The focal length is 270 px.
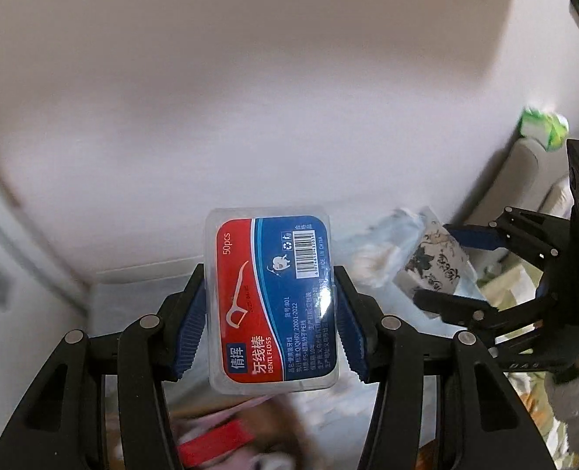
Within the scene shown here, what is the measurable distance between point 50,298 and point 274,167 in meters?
0.388

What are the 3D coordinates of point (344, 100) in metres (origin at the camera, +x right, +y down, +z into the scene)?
(0.065, -0.151, 0.274)

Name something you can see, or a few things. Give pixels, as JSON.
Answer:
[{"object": "clear plastic dental floss box", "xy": [271, 303]}, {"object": "pack", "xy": [437, 259]}]

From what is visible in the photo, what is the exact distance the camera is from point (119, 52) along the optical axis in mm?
153

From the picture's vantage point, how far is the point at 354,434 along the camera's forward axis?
308 millimetres

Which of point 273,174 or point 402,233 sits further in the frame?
point 402,233

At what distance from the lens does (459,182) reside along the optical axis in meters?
0.507

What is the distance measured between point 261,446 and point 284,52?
0.462m

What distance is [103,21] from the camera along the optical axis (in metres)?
0.124

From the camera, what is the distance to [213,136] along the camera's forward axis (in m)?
0.260

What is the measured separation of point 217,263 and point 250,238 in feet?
0.057

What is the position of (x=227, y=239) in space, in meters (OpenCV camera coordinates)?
(-0.026, 0.002, 0.111)

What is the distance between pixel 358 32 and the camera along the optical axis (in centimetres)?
20.8

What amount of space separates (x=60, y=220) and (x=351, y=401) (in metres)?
0.482

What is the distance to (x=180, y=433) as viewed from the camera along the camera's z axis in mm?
245

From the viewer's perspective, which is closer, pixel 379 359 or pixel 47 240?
pixel 379 359

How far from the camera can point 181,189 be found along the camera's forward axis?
0.993ft

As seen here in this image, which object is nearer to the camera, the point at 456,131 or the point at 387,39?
the point at 387,39
